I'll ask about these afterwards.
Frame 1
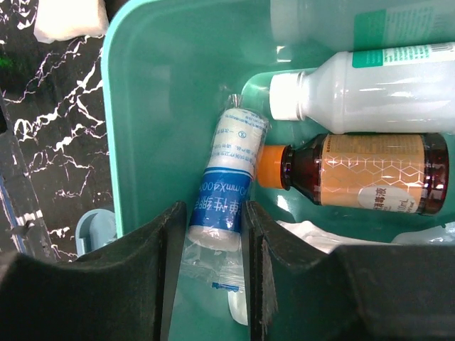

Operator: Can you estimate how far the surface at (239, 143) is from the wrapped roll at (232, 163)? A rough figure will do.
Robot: My estimate is 14 mm.
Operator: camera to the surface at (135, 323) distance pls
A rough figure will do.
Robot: 67 mm or so.
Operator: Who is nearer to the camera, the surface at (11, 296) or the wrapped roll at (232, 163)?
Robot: It's the surface at (11, 296).
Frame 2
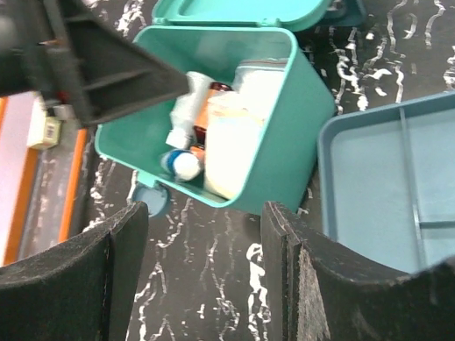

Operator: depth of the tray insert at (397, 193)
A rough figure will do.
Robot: Looks like 316 mm.
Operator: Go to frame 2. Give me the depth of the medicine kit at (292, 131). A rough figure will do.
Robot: Estimated at 302 mm.
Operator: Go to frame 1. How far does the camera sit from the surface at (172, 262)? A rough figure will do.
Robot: Around 106 mm.
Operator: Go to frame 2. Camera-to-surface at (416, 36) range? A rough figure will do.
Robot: It's about 342 mm away.
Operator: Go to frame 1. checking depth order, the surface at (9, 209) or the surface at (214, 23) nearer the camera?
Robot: Looks like the surface at (214, 23).
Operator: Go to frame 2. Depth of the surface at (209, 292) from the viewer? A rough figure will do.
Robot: I'd estimate 405 mm.
